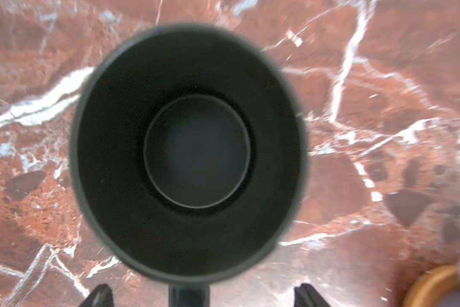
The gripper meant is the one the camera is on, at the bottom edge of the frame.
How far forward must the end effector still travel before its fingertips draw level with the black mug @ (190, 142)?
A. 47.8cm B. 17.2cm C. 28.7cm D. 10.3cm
D
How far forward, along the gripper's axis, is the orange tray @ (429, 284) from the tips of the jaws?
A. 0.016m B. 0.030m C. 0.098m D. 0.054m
D
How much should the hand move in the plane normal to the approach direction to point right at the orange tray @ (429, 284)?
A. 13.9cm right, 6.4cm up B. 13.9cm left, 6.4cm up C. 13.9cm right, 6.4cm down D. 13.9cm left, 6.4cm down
C
